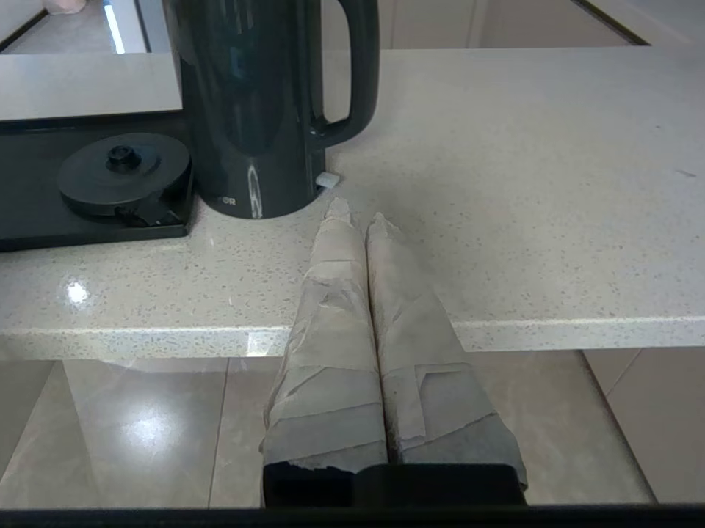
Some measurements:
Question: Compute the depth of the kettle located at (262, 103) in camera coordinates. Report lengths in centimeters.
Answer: Approximately 38.6 cm.

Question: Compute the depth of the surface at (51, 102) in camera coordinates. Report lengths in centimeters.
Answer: Approximately 61.6 cm.

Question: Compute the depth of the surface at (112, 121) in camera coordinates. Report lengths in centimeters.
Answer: Approximately 57.4 cm.

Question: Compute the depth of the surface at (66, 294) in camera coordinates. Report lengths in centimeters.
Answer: Approximately 37.2 cm.

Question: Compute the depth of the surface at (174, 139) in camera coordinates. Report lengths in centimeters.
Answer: Approximately 50.7 cm.

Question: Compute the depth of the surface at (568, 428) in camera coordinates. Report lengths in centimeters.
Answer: Approximately 122.2 cm.

